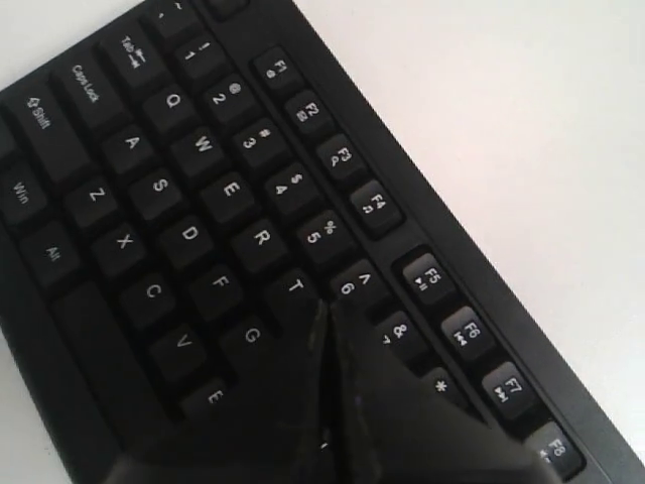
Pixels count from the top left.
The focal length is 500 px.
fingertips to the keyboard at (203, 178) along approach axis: 5.9 centimetres
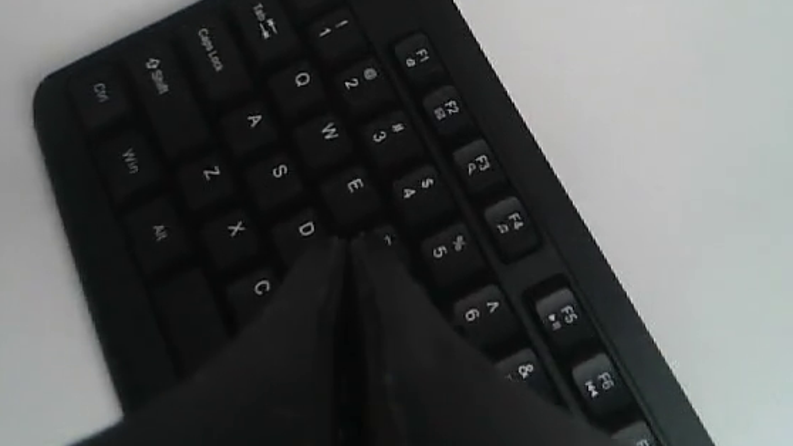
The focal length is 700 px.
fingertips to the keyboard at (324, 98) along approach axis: 10.7 centimetres
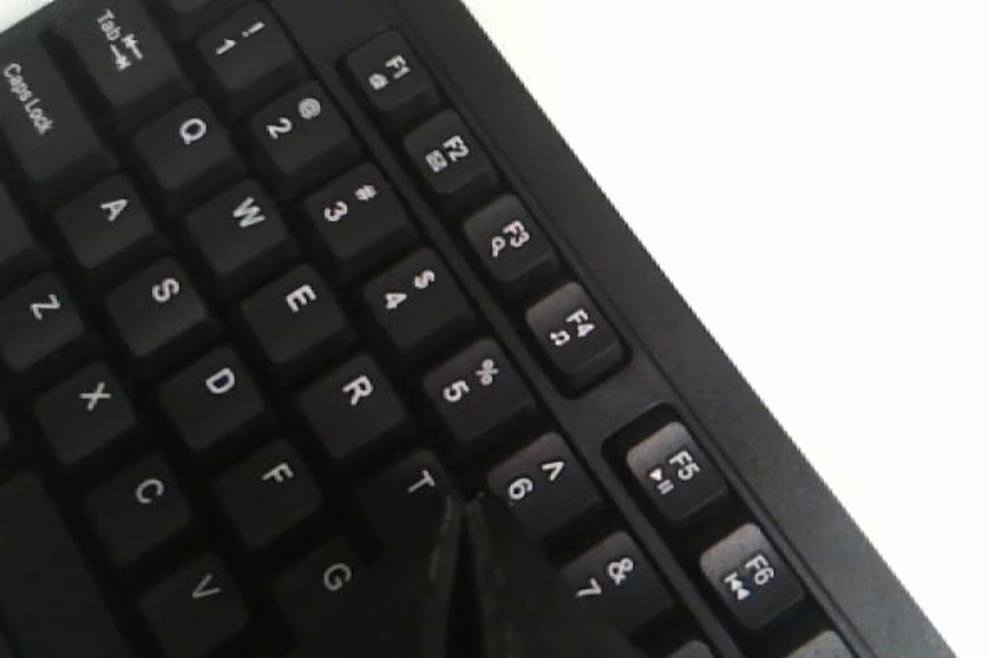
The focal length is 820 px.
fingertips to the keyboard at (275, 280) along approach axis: 3.9 centimetres
